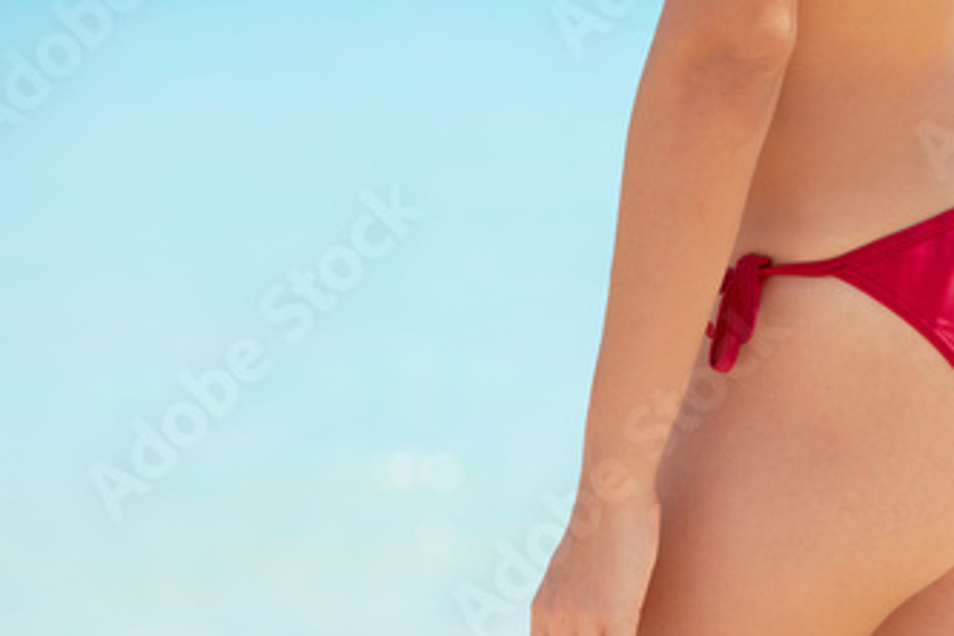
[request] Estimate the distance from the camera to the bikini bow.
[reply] The estimated depth of the bikini bow from the camera is 1.52 m.
